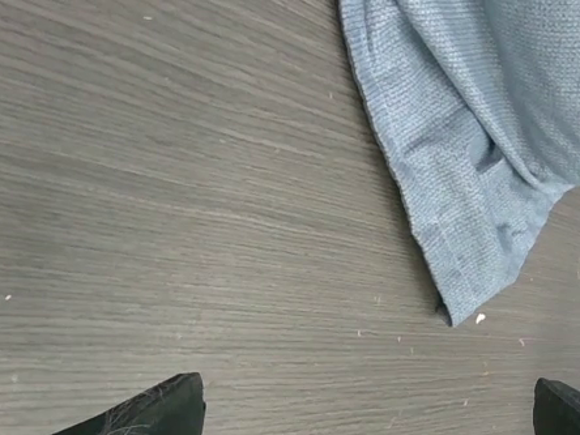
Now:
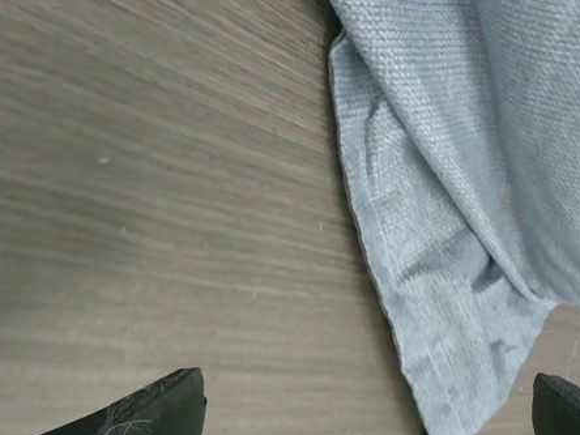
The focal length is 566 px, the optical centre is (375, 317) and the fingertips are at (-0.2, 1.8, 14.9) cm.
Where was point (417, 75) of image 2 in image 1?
out of view
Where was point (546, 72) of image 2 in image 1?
out of view
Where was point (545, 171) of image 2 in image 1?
[528, 41]
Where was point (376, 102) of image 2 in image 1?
out of view
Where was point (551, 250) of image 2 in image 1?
[543, 123]
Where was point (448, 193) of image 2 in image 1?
[444, 72]
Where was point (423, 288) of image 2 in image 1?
[427, 159]
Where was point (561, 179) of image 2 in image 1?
[543, 46]
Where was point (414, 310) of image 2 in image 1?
[420, 180]
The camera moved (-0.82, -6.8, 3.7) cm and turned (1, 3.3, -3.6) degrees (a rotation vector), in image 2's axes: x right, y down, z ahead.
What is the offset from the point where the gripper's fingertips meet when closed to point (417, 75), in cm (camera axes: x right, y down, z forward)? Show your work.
Same point in image 1: out of view, so can't triangulate
Depth by eye ≈ 23.7 cm
Right of the camera = (x − centre x) × depth / focal length = (417 − 375) × 23.7 / 566 = 1.8 cm
Down from the camera = (y − centre y) × depth / focal length = (75 − 317) × 23.7 / 566 = -10.1 cm
Offset = (right, down, depth) − fingertips = (1.8, -10.1, 23.7) − (-0.2, 1.8, 14.9) = (2.0, -11.9, 8.8) cm
Between the fingers? no
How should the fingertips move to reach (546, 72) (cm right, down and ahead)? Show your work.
Same point in image 1: out of view, so can't triangulate
Depth by eye ≈ 23.4 cm
Right of the camera = (x − centre x) × depth / focal length = (546 − 375) × 23.4 / 566 = 7.1 cm
Down from the camera = (y − centre y) × depth / focal length = (72 − 317) × 23.4 / 566 = -10.1 cm
Offset = (right, down, depth) − fingertips = (7.1, -10.1, 23.4) − (-0.2, 1.8, 14.9) = (7.3, -11.9, 8.5) cm
Between the fingers? no
